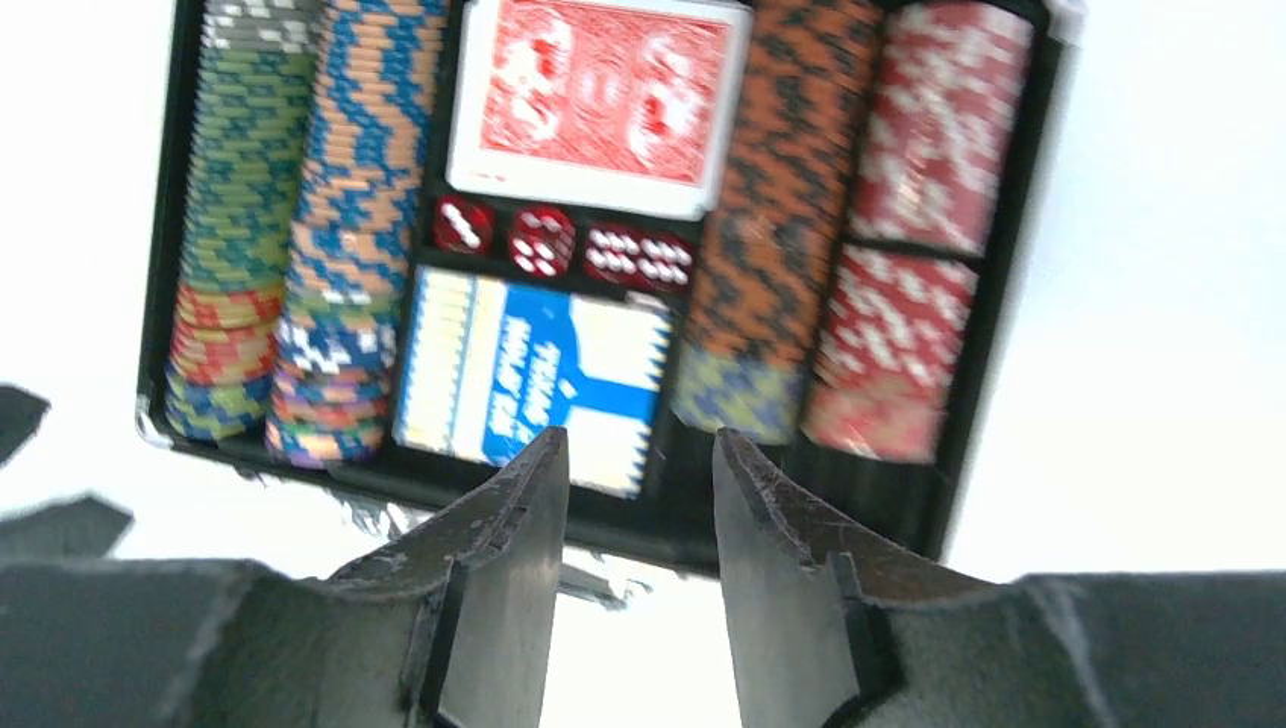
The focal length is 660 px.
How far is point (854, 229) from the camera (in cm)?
20.5
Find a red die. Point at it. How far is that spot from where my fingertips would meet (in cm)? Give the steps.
Where the fingertips would meet: pixel (641, 438), depth ~ 14.9 cm
Red die: pixel (542, 235), depth ~ 22.8 cm
Forward = object depth - fingertip depth = 22.8 - 14.9 = 7.9 cm
Right of the fingertips ~ -3.5 cm
Down from the fingertips ~ -6.2 cm
Total distance = sqrt(forward**2 + right**2 + down**2) = sqrt(7.9**2 + (-3.5)**2 + (-6.2)**2) = 10.6 cm
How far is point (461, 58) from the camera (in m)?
0.23
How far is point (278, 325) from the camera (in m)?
0.24
